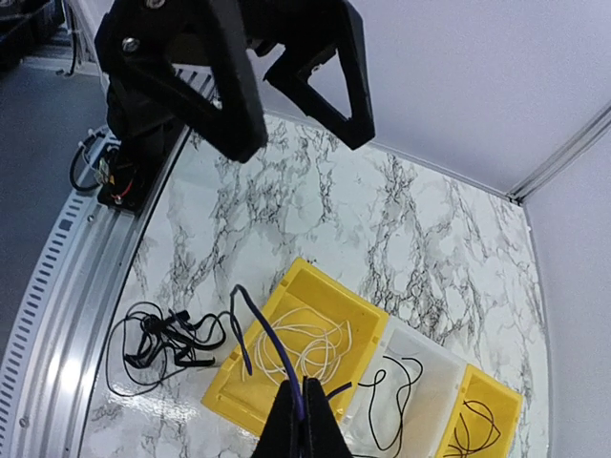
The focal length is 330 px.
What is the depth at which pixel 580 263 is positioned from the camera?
469mm

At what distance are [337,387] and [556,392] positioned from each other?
480mm

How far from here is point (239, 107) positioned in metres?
0.090

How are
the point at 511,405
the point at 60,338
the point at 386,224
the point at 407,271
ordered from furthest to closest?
the point at 386,224
the point at 407,271
the point at 511,405
the point at 60,338

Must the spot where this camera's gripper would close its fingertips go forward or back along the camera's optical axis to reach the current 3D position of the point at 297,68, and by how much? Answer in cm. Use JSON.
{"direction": "forward", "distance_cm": 7.8}

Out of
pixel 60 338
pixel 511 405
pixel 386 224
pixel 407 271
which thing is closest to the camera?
pixel 60 338

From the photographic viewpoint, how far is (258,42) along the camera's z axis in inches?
6.62

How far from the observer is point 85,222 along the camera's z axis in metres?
0.373

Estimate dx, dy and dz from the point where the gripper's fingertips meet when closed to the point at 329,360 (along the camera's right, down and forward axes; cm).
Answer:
(3.7, 10.6, 27.3)

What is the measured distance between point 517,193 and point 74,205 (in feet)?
2.905

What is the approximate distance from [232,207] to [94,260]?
0.650ft

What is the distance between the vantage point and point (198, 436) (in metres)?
0.294

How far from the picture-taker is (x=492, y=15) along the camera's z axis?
1.231 feet

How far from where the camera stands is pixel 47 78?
46.7cm

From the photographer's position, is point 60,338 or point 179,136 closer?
point 60,338

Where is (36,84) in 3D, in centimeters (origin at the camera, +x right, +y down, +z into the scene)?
(-50.3, -27.4, 45.5)

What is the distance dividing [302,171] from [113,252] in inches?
11.74

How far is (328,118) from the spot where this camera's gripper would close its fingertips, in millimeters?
132

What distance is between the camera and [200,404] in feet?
1.024

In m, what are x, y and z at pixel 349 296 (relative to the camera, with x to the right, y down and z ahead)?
(0.054, 0.073, 0.336)

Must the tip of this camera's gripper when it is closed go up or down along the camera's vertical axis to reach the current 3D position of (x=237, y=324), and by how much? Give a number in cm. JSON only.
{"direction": "down", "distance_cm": 6.2}

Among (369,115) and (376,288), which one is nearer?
(369,115)

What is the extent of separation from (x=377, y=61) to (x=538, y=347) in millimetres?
587

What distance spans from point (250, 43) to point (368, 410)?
15.40 inches

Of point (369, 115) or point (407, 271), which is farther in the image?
point (407, 271)

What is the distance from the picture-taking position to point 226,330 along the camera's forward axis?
1.185 feet

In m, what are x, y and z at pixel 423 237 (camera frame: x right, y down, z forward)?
(0.203, 0.017, 0.506)
